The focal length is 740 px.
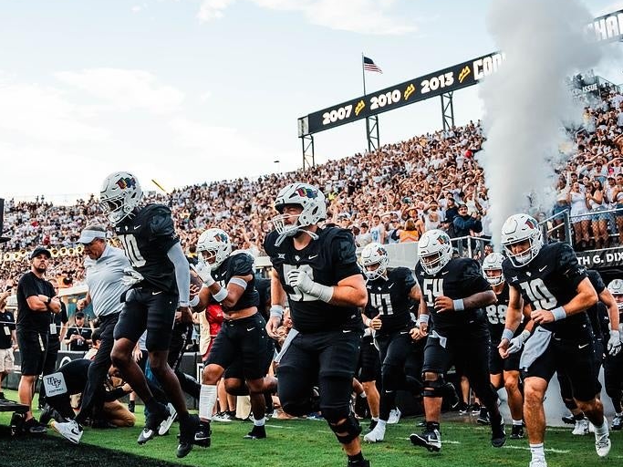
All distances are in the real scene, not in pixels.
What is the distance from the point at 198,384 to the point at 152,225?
3.97 meters

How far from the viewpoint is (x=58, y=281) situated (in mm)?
31411

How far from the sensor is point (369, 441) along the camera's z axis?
27.2 ft

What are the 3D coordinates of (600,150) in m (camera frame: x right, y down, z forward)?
(8.18, -2.40, 21.68)

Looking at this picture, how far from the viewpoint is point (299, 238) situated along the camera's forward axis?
5.68 metres

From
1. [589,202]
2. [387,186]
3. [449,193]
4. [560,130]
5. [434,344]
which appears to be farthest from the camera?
[387,186]

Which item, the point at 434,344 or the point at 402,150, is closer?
the point at 434,344

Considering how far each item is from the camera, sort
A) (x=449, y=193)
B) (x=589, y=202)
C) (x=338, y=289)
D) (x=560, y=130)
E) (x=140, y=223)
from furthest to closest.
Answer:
(x=560, y=130), (x=449, y=193), (x=589, y=202), (x=140, y=223), (x=338, y=289)

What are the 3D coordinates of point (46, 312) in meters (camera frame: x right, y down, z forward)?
(-3.19, 0.95, 8.74)

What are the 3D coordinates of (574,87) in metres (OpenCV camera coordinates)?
(9.12, -5.13, 26.41)

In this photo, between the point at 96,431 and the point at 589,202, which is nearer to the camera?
the point at 96,431

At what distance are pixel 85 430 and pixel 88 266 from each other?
1968 mm

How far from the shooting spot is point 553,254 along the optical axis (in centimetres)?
678

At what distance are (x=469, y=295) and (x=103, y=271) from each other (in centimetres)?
407

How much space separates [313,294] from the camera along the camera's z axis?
5.27 metres

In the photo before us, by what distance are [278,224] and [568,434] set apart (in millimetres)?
4944

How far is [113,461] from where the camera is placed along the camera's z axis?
21.3ft

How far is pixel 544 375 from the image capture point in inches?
263

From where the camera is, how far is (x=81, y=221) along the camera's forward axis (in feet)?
137

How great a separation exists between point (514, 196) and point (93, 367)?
1578cm

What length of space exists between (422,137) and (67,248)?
1869 cm

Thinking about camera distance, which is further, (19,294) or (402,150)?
(402,150)

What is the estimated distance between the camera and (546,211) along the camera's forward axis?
20.8 m
